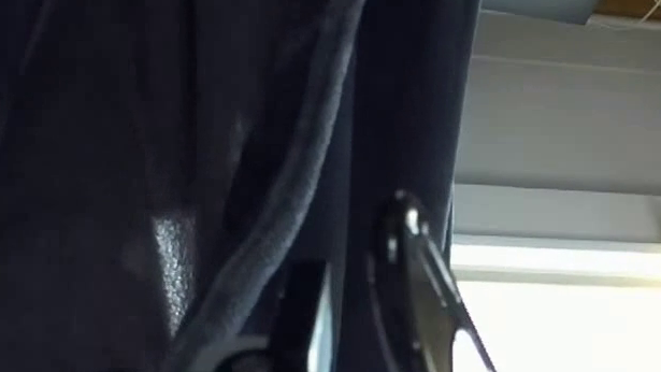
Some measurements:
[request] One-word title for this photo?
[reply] Fabric
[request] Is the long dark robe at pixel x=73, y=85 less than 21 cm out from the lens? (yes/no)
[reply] no
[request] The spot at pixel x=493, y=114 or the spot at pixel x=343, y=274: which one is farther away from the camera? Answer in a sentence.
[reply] I'd go with the spot at pixel x=493, y=114.
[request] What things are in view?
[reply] Dark hanging fabric, blurry gripper parts, a pale wall and a bright area that looks like a window.
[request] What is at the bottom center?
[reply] Blurry dark gripper fingers
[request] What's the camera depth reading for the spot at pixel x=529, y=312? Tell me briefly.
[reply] About 125.0 cm from the camera.
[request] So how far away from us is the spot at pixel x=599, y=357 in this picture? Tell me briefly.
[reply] 121.2 cm.
